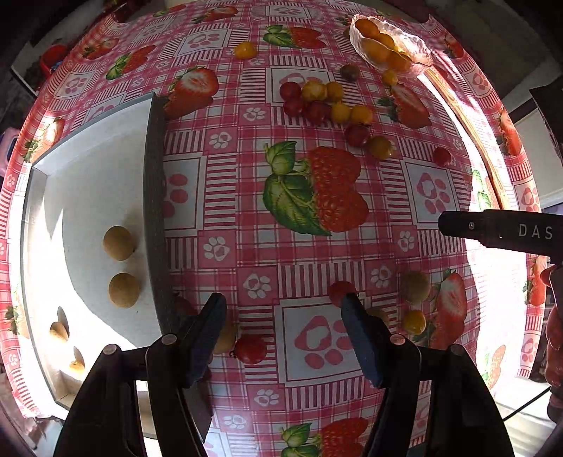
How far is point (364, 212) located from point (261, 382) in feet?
0.527

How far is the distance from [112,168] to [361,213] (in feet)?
0.774

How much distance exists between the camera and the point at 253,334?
149 mm

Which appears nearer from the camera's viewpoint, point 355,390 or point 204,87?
point 355,390

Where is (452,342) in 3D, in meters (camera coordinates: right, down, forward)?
(0.179, 0.109, 0.159)

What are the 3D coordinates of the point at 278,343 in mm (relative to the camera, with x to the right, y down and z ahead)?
(-3, 78, 149)

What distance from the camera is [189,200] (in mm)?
160

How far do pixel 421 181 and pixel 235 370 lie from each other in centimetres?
23.9

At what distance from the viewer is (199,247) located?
0.155 m

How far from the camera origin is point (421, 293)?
14.1cm

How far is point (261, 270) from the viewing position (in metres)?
0.157

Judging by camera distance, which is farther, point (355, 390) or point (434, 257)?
point (434, 257)

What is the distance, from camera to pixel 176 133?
167 mm

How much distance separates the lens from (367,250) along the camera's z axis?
0.165m

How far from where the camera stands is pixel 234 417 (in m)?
0.136

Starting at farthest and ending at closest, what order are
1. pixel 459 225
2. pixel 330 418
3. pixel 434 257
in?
pixel 434 257 → pixel 330 418 → pixel 459 225

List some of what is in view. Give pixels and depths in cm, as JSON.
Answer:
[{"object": "white tray", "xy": [155, 211], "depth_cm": 13.9}, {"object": "red tomato", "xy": [251, 349], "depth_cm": 13.4}]

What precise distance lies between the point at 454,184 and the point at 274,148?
0.203 m
